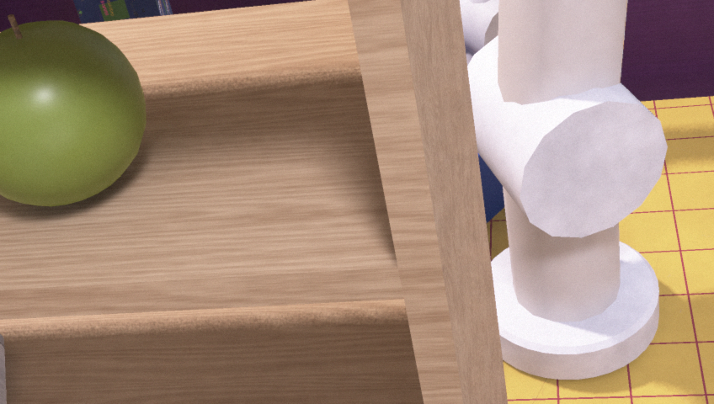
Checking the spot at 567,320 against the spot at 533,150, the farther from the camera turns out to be the spot at 567,320.
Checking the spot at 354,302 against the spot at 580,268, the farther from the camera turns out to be the spot at 580,268.
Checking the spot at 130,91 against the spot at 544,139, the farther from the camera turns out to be the spot at 544,139.
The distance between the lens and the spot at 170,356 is 64.6 cm.
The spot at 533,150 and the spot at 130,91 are 31.1 cm apart.
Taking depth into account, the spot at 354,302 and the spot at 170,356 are 11.1 cm apart.
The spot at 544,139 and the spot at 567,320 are 18.6 cm apart.
